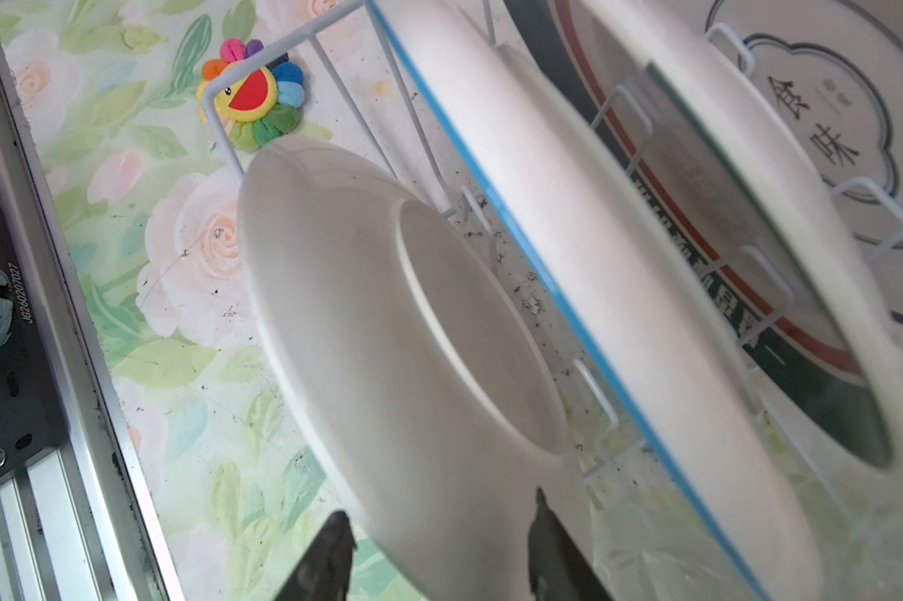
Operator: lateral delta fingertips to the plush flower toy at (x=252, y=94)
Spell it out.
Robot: Left: twelve centimetres
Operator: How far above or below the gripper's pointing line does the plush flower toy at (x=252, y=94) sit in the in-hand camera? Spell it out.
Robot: Up: six centimetres
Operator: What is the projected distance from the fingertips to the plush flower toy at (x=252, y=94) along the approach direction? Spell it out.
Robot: Twenty-five centimetres
